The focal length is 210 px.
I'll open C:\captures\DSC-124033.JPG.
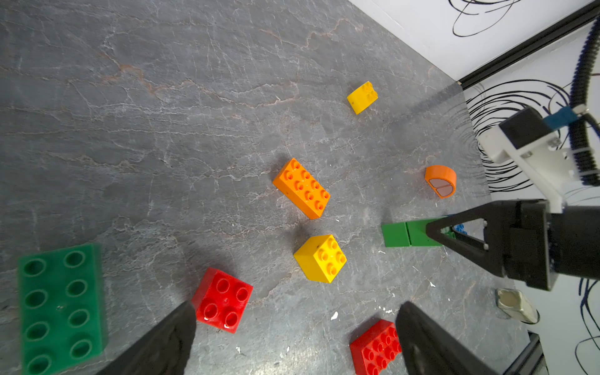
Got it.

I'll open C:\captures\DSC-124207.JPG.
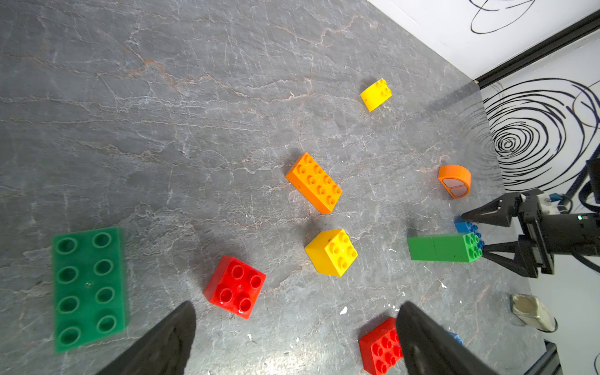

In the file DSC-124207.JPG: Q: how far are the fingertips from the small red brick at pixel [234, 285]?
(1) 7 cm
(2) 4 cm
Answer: 1
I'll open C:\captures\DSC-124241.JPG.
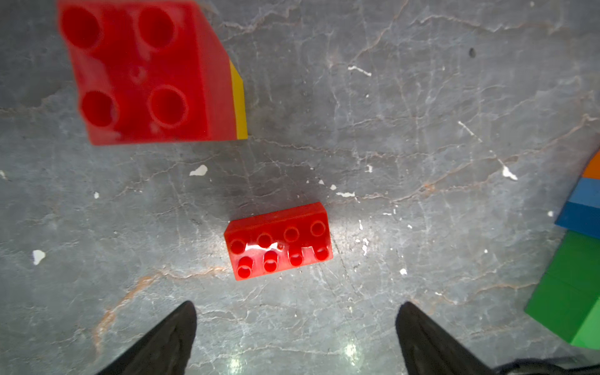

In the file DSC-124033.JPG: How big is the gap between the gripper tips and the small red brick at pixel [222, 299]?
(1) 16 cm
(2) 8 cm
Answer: 2
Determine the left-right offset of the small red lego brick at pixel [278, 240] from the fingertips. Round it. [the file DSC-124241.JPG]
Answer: 1 cm to the left
